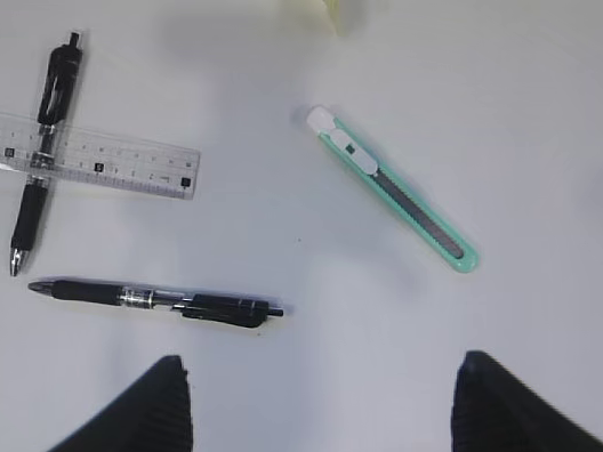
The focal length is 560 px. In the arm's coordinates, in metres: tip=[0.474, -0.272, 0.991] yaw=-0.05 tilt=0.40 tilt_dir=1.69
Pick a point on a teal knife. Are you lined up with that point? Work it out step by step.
Teal knife: pixel (394, 188)
Going straight down, the gripper lands at: (336, 285)
Gap right in the image ≈ 0.033 m
Gap up in the image ≈ 0.056 m
Image right, in the arm's axes = (cos(yaw), sin(yaw)) = (cos(-0.05), sin(-0.05)) = (0.999, -0.050)
Image up, in the arm's axes = (-sin(yaw), cos(yaw)) = (0.050, 0.999)
Move = gap right × image right + gap up × image up = 0.033 × (0.999, -0.050) + 0.056 × (0.050, 0.999) = (0.036, 0.054) m
Goal = tip + move = (0.474, -0.272) + (0.036, 0.054) = (0.510, -0.218) m
Distance to move = √(0.036² + 0.054²) = 0.065 m
Lined up (within 0.02 m)? 0.065 ≥ 0.02, so no
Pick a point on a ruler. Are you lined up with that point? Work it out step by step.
Ruler: pixel (80, 155)
Going straight down, the gripper lands at: (336, 285)
Gap right in the image ≈ -0.151 m
Gap up in the image ≈ 0.077 m
Image right, in the arm's axes = (cos(yaw), sin(yaw)) = (cos(-0.05), sin(-0.05)) = (0.999, -0.050)
Image up, in the arm's axes = (-sin(yaw), cos(yaw)) = (0.050, 0.999)
Move = gap right × image right + gap up × image up = -0.151 × (0.999, -0.050) + 0.077 × (0.050, 0.999) = (-0.147, 0.084) m
Goal = tip + move = (0.474, -0.272) + (-0.147, 0.084) = (0.327, -0.188) m
Distance to move = √((-0.147)² + 0.084²) = 0.169 m
Lined up (within 0.02 m)? 0.169 ≥ 0.02, so no
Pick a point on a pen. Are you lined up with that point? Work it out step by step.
Pen: pixel (155, 298)
Going straight down, the gripper lands at: (336, 285)
Gap right in the image ≈ -0.103 m
Gap up in the image ≈ -0.006 m
Image right, in the arm's axes = (cos(yaw), sin(yaw)) = (cos(-0.05), sin(-0.05)) = (0.999, -0.050)
Image up, in the arm's axes = (-sin(yaw), cos(yaw)) = (0.050, 0.999)
Move = gap right × image right + gap up × image up = -0.103 × (0.999, -0.050) + (-0.006) × (0.050, 0.999) = (-0.103, -0.001) m
Goal = tip + move = (0.474, -0.272) + (-0.103, -0.001) = (0.371, -0.273) m
Distance to move = √((-0.103)² + (-0.001)²) = 0.103 m
Lined up (within 0.02 m)? 0.103 ≥ 0.02, so no
